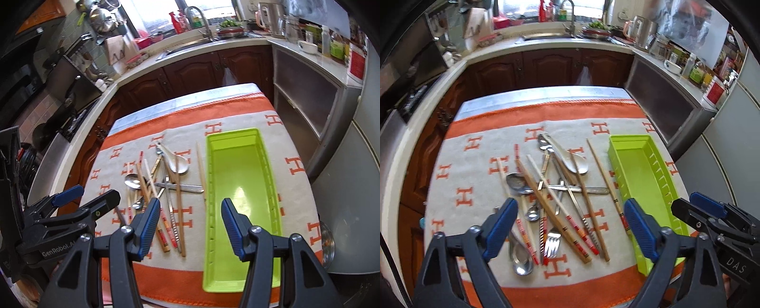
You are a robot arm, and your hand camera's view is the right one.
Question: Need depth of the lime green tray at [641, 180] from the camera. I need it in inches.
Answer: I'd estimate 11.8 in.

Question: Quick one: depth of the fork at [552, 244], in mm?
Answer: Roughly 222 mm.

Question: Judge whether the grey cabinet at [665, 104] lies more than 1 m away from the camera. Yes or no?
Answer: No

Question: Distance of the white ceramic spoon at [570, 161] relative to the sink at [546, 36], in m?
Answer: Best guess: 1.070 m.

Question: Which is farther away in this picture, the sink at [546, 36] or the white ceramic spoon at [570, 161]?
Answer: The sink is further.

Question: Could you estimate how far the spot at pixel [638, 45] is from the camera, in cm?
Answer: Maybe 74.7 cm.

